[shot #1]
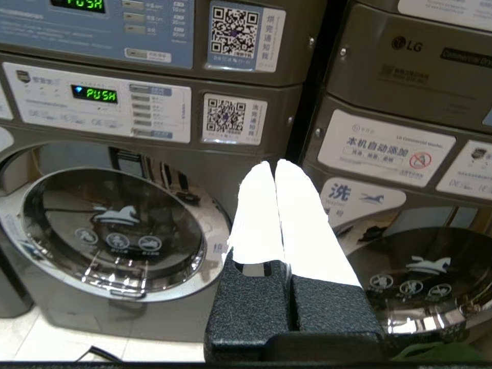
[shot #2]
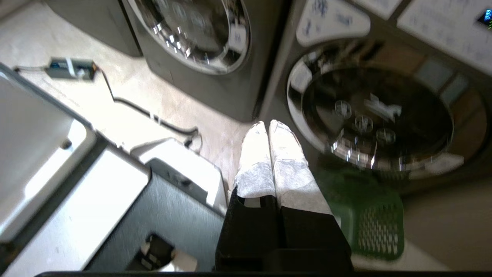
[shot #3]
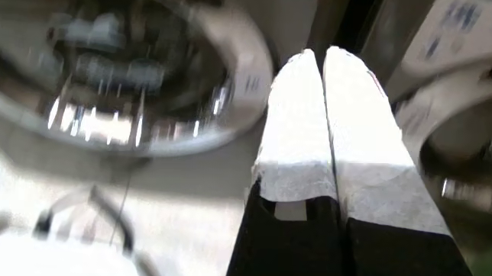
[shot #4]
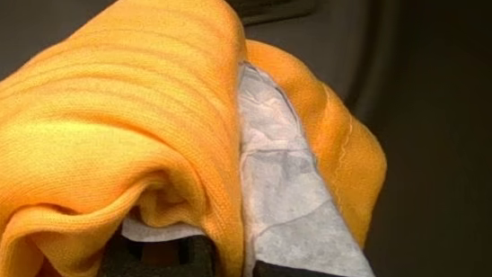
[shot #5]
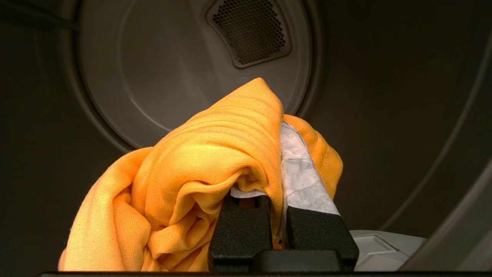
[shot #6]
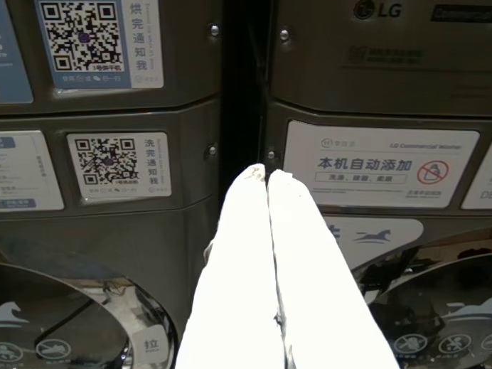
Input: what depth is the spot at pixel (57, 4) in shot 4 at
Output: 26.2 in
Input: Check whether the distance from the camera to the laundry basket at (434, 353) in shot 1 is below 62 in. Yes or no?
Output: Yes
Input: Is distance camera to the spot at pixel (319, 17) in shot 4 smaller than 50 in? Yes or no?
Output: Yes
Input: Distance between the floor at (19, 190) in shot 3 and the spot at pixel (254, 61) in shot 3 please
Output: 31.4 in
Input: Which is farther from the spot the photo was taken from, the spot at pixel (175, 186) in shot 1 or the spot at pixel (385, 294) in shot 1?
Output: The spot at pixel (385, 294) in shot 1
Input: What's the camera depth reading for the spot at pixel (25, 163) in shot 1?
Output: 24.8 in
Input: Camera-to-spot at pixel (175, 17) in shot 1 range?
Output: 17.2 in
